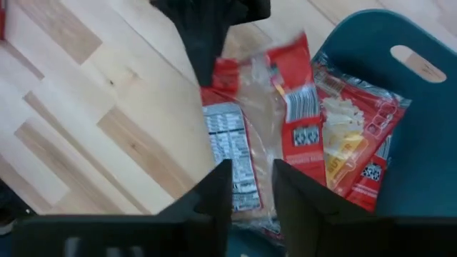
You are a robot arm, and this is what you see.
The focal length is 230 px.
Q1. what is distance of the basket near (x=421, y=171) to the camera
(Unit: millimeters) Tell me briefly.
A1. Estimated at 267 millimetres.

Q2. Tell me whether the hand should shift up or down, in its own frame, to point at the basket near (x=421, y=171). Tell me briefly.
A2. Go down.

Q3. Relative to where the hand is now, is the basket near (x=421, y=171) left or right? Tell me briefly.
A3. Right, that's it.

